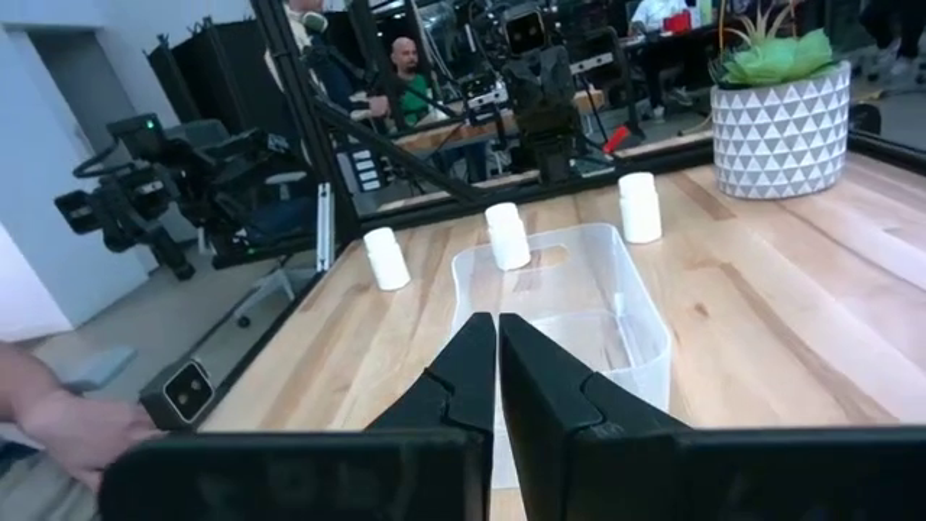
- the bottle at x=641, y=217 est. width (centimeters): 4
